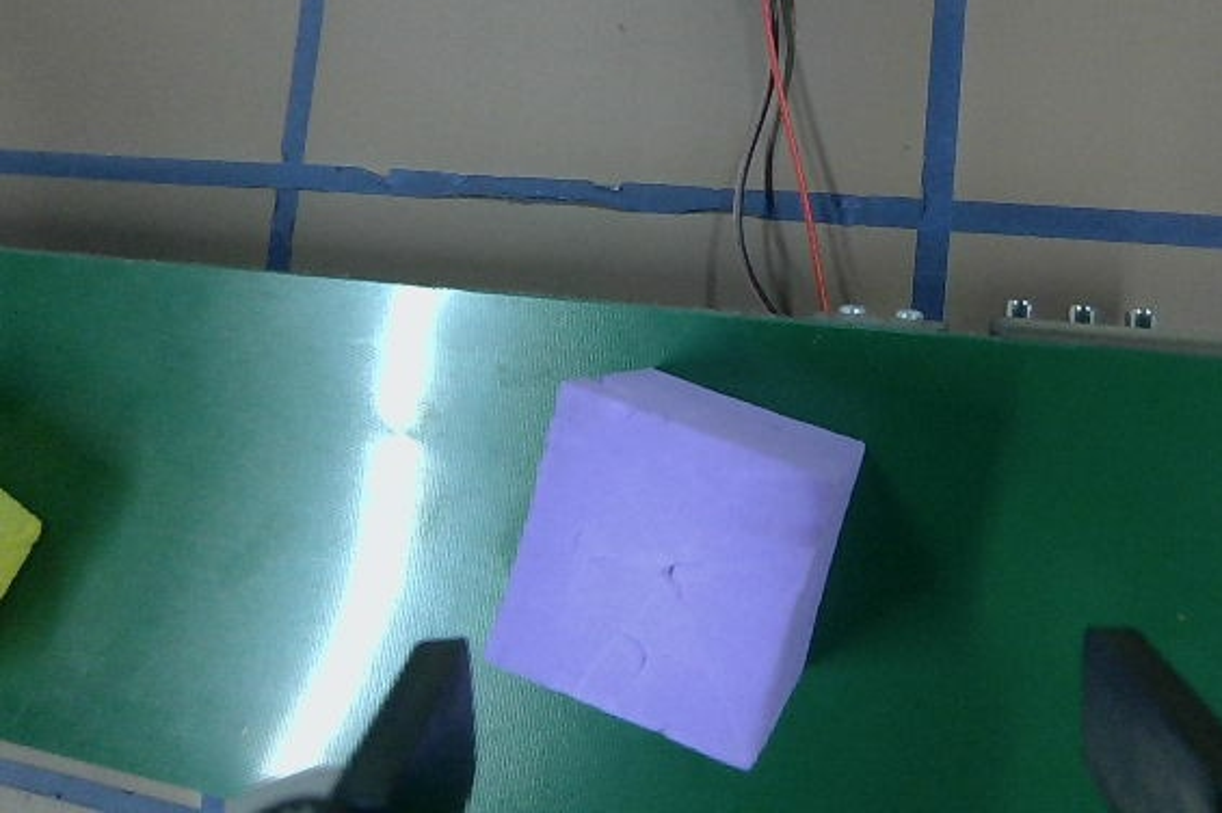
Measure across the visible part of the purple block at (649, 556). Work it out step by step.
Actual size ≈ 6.3 cm
Opposite edges: (526, 521), (821, 605)
Size in pixels = √((821 − 526)² + (605 − 521)²) = 307 px
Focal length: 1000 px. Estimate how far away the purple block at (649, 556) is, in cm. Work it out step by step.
Depth = focal length × actual size ÷ size in pixels = 1000 × 6.3 ÷ 307 = 20.5 cm
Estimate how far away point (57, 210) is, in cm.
40.2
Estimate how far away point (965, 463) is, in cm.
24.6
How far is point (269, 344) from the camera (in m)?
0.295
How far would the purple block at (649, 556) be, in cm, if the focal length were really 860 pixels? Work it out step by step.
Depth = focal length × actual size ÷ size in pixels = 860 × 6.3 ÷ 307 = 17.6 cm
